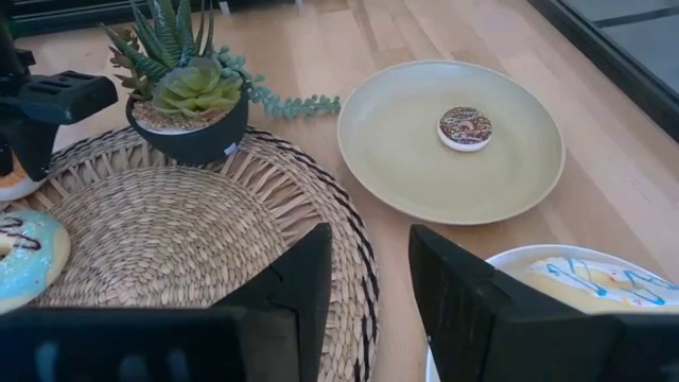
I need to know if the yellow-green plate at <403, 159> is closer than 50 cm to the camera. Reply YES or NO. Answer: YES.
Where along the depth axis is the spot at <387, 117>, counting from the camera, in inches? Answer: Around 13.6 in.
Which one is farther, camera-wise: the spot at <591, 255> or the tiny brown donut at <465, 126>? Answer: The tiny brown donut at <465, 126>.
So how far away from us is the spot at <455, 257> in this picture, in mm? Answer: Around 80 mm.
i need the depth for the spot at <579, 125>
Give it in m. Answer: Around 0.335 m.
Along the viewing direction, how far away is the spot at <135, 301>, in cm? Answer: Around 25.3 cm.
